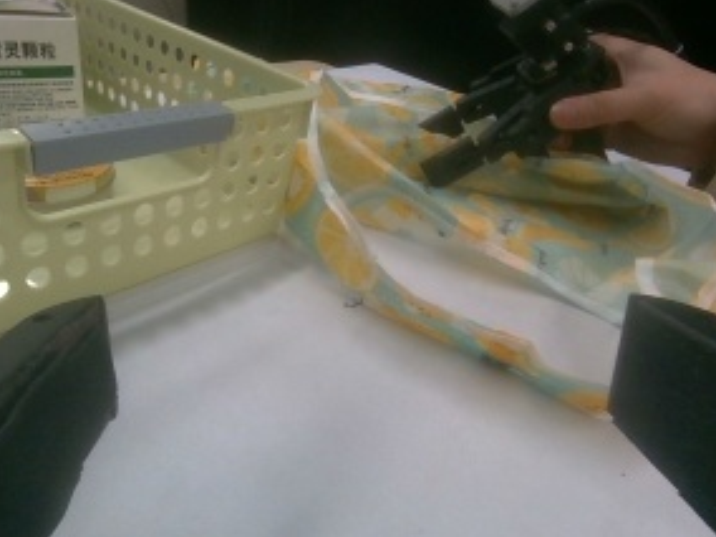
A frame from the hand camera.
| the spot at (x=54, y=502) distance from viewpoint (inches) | 2.6 |
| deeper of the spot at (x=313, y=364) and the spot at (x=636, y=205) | spot at (x=636, y=205) |
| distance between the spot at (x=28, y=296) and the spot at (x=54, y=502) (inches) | 6.2 |
